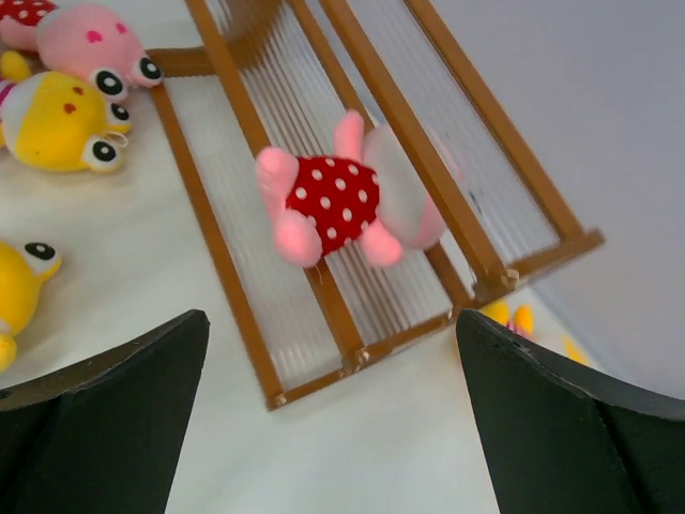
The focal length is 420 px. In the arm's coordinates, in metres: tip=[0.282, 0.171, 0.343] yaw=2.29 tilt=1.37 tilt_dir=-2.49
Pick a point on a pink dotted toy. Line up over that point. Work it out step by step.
Pink dotted toy: pixel (332, 198)
Where the gripper would land: (231, 424)
Offset right in the image ≈ 0.035 m
Offset up in the image ≈ 0.140 m
Image right, in the arm's axes = (cos(yaw), sin(yaw)) = (cos(2.29), sin(2.29)) = (-0.659, 0.752)
Image up, in the arm's axes = (-sin(yaw), cos(yaw)) = (-0.752, -0.659)
Move = offset right × image right + offset up × image up = 0.035 × (-0.659, 0.752) + 0.140 × (-0.752, -0.659) = (-0.128, -0.066) m
Target = tip + move = (0.282, 0.171) + (-0.128, -0.066) = (0.154, 0.105) m
Length of the move = √((-0.128)² + (-0.066)²) = 0.144 m
Lined up before the move (within 0.02 m)? 0.144 ≥ 0.02, so no
